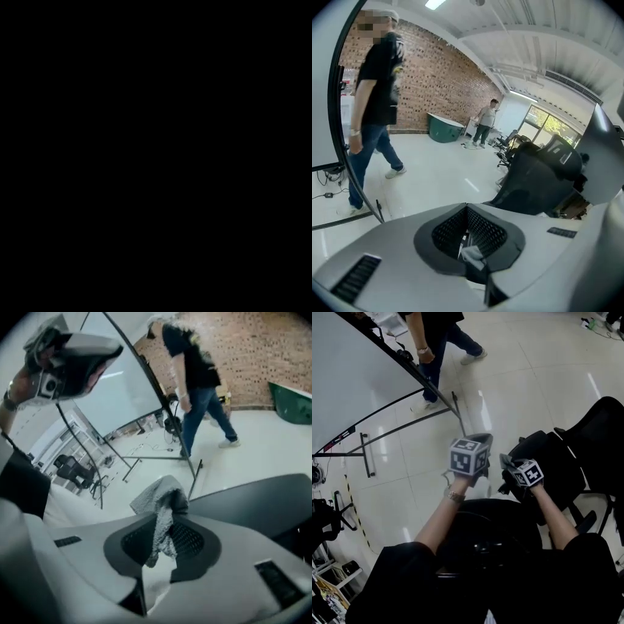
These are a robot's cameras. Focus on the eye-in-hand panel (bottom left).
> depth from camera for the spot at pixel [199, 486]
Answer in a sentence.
The camera is 3.2 feet from the spot at pixel [199, 486].
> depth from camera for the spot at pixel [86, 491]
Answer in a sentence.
The camera is 7.7 feet from the spot at pixel [86, 491].
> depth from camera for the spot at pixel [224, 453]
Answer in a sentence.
The camera is 3.4 feet from the spot at pixel [224, 453].
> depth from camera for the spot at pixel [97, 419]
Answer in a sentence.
The camera is 3.2 feet from the spot at pixel [97, 419].
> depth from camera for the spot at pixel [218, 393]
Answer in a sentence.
The camera is 4.1 feet from the spot at pixel [218, 393].
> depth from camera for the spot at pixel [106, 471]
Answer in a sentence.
The camera is 8.2 feet from the spot at pixel [106, 471].
